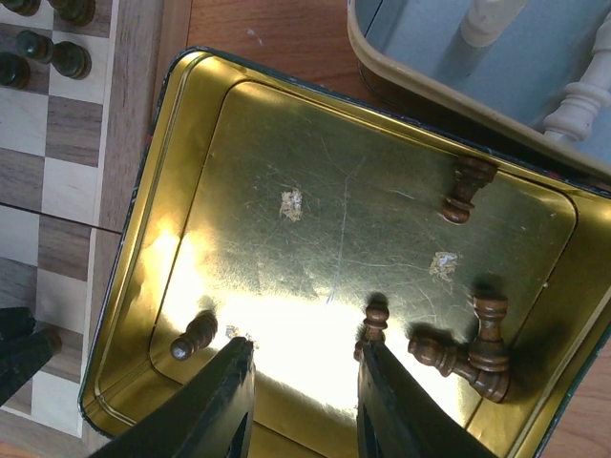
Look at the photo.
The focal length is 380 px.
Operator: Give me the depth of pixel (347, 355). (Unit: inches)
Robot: 7.4 inches
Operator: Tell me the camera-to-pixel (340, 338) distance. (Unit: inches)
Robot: 7.4 inches
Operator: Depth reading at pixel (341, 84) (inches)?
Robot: 6.9 inches
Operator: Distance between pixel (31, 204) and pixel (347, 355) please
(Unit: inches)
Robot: 7.1 inches
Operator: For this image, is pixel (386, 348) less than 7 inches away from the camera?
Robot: Yes
